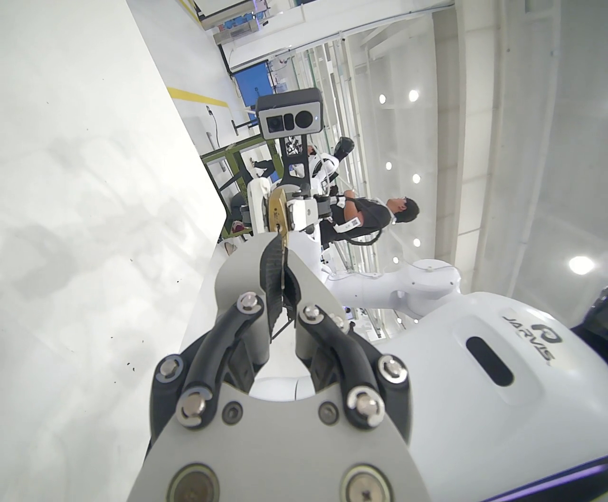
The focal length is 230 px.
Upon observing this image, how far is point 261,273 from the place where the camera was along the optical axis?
105 mm

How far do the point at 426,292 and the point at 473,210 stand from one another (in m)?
3.903

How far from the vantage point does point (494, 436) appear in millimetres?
218

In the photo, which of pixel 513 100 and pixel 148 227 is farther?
pixel 513 100

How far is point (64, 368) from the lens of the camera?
176 millimetres

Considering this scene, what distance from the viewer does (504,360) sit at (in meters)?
0.254

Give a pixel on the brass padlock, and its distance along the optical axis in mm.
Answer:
[277,214], 155 mm

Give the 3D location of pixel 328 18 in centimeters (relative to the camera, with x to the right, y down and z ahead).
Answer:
(70.6, -397.6, 359.4)

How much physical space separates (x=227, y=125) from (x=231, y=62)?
1917 millimetres

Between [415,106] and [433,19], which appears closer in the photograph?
[433,19]

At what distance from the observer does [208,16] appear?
3716 millimetres

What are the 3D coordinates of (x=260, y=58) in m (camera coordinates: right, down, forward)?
(-0.536, -3.829, 4.285)

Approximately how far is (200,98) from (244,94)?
2.804m

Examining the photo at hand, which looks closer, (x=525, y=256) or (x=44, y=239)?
(x=44, y=239)

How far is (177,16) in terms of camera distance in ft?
8.989

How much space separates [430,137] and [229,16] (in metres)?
4.089

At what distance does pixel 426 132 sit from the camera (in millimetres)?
3698

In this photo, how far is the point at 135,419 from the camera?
22.7 centimetres
